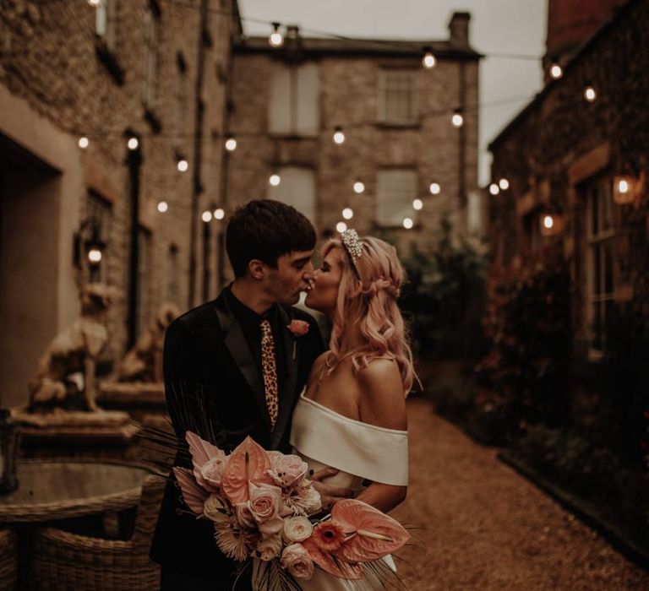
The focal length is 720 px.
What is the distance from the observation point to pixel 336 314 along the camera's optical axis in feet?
6.93

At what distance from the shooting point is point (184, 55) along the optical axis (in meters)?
12.2

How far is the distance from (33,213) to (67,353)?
77.0 inches

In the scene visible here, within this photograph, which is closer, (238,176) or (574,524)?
(574,524)

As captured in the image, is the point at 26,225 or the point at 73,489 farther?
the point at 26,225

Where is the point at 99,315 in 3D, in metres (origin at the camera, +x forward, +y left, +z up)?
(5.18, 1.62, -0.14)

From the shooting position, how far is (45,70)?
5.94 meters

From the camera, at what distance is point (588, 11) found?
387 inches

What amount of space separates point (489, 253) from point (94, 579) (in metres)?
10.3

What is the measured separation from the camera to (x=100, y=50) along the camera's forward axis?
736cm

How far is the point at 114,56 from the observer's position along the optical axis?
7.84 m

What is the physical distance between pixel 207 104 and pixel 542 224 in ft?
25.6

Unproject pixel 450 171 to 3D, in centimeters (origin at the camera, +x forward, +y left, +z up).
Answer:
(1856, -327, 320)

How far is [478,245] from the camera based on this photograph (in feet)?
50.5

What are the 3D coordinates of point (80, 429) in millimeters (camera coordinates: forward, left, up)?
(4922, 1672, -919)

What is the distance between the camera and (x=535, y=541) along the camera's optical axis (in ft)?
16.0

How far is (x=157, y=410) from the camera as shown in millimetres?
6445

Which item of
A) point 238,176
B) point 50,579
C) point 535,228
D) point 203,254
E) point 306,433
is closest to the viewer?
point 306,433

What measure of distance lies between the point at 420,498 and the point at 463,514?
581mm

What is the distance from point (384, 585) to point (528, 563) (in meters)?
2.88

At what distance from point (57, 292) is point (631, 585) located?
16.3 ft

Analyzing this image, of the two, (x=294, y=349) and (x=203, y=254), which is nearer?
(x=294, y=349)

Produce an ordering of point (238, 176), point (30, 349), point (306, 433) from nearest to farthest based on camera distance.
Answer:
point (306, 433), point (30, 349), point (238, 176)
